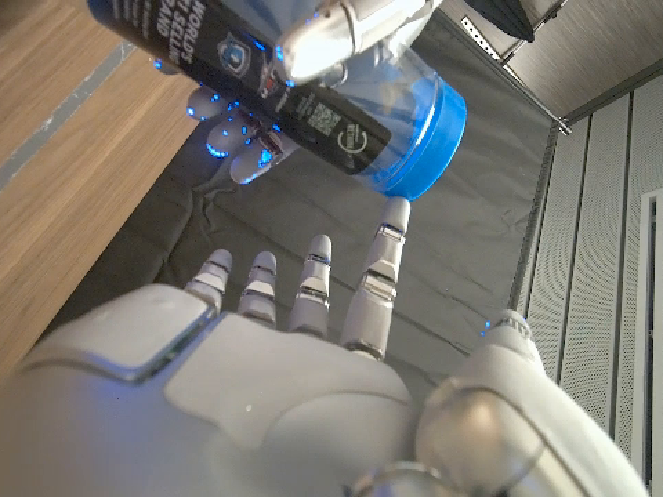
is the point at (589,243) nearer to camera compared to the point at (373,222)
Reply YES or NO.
NO
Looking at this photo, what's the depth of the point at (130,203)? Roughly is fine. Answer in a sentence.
The range from the camera to the point at (130,203) is 481mm.
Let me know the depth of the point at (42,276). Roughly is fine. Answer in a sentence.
The camera sees the point at (42,276) at a depth of 359mm.
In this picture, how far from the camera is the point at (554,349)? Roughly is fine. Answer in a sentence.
The depth of the point at (554,349) is 1330mm.
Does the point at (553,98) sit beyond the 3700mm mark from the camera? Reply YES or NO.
NO
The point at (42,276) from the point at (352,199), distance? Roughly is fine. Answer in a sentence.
As the crow flies, the point at (42,276) to the point at (352,199) is 507mm.
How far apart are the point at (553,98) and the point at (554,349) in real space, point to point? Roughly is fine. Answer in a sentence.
The Euclidean distance from the point at (553,98) to the point at (554,349) measures 1368mm.
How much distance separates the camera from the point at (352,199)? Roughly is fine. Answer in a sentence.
The point at (352,199) has a depth from the camera of 667mm.
